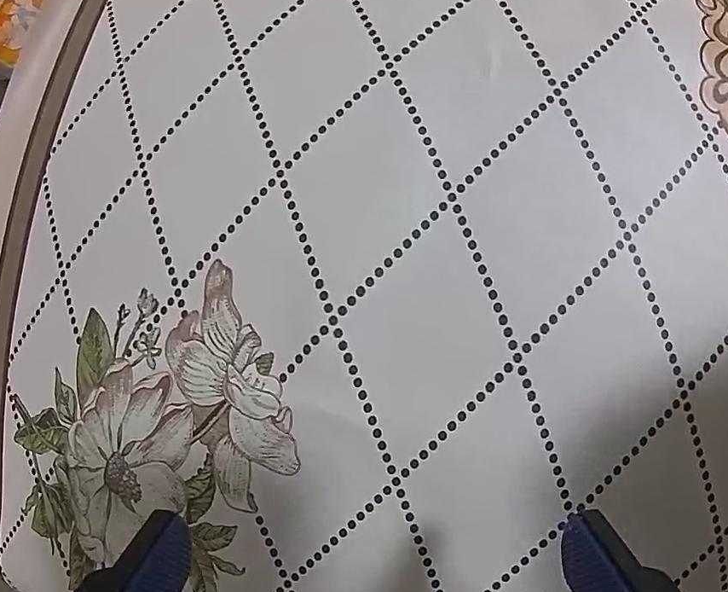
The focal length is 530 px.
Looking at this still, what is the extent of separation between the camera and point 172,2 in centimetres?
23.0

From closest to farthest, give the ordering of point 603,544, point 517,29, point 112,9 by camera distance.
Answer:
1. point 603,544
2. point 517,29
3. point 112,9

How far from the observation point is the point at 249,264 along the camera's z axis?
20.5cm

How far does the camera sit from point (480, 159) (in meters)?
0.194

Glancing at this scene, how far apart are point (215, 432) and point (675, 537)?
7.56 inches

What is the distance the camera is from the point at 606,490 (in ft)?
0.564

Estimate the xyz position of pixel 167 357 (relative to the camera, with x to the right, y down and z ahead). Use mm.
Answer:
(-82, 24, 206)

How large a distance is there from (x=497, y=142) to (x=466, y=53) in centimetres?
4.3

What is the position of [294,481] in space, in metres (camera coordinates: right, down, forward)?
(-0.027, 0.071, 0.192)

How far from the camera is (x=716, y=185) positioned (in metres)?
0.177

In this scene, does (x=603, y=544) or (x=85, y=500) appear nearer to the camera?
(x=603, y=544)

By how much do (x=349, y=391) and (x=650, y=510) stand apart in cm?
12.7

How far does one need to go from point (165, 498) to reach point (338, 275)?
120 millimetres

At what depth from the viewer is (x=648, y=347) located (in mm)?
176

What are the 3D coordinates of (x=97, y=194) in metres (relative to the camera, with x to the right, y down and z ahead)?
(-0.126, -0.052, 0.223)

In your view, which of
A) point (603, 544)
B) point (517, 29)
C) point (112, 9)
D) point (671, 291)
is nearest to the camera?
point (603, 544)

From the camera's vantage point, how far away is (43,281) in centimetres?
22.5

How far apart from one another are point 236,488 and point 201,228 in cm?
10.8

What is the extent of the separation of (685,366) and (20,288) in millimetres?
305

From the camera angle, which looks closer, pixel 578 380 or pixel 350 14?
pixel 578 380

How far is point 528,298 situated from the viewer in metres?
0.186

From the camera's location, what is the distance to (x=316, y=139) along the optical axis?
206mm

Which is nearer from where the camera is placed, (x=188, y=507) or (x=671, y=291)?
(x=671, y=291)
